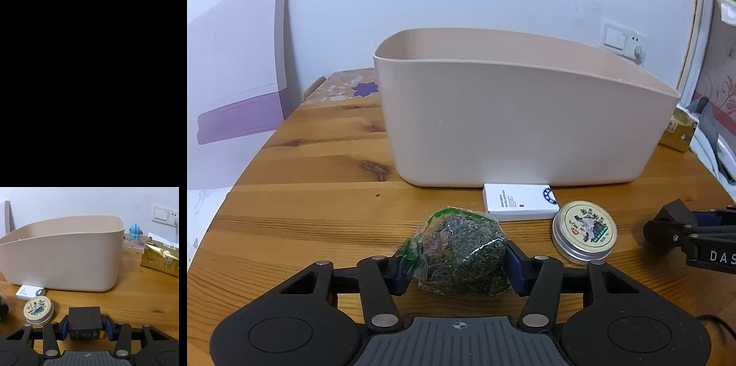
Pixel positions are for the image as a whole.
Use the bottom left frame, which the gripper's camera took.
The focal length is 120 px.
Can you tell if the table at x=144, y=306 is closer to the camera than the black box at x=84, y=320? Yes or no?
No.
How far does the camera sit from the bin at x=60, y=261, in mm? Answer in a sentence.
From the viewpoint of this photo, the bin at x=60, y=261 is 181 millimeters away.
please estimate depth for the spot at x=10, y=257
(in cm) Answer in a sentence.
From the viewpoint of this photo, the spot at x=10, y=257 is 19.1 centimeters away.
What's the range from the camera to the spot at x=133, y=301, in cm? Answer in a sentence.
From the lens, the spot at x=133, y=301 is about 20.6 centimeters away.
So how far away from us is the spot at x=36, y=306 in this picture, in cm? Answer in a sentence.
In this image, the depth of the spot at x=36, y=306 is roughly 18.1 centimeters.
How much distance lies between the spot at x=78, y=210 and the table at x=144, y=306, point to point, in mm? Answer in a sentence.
The table at x=144, y=306 lies at a distance from the spot at x=78, y=210 of about 532 millimeters.
